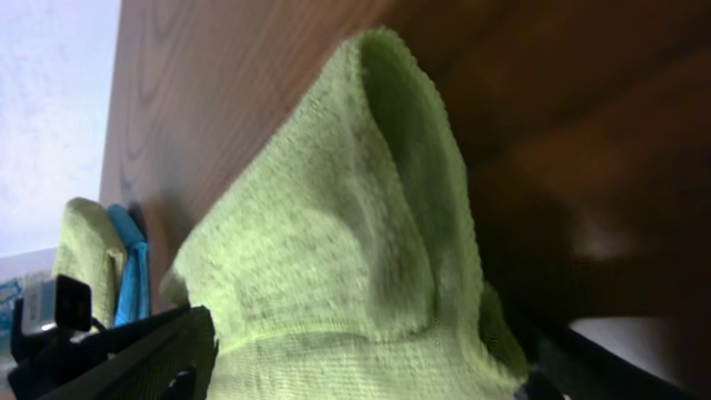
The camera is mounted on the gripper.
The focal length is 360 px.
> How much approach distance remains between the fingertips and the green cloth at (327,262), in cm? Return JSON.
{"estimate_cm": 3.1}
